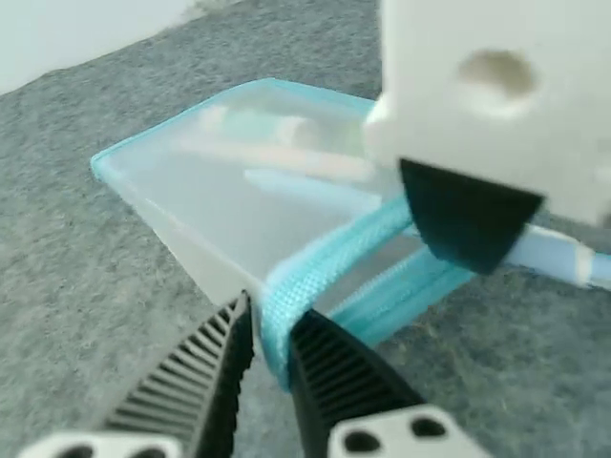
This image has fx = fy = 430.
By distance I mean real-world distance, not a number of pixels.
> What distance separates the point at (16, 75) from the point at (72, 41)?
About 5.3 cm.
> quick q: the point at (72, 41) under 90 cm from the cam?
Yes.
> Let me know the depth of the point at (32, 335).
About 21.5 cm.
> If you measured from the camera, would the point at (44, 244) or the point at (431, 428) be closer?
The point at (431, 428).
